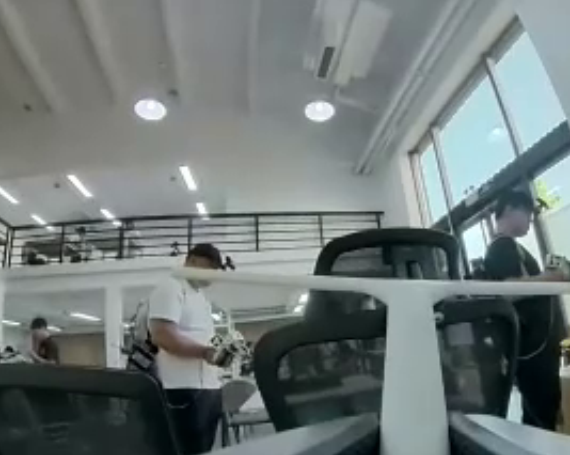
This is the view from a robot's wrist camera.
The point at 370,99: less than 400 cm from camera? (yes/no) No
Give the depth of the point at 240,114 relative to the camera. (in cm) Roughly 666.8 cm
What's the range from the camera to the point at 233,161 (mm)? Roughly 6555 mm
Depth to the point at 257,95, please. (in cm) Roughly 616.1 cm
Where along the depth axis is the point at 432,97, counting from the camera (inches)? Roughly 172.1 in
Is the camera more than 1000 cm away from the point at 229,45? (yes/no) No
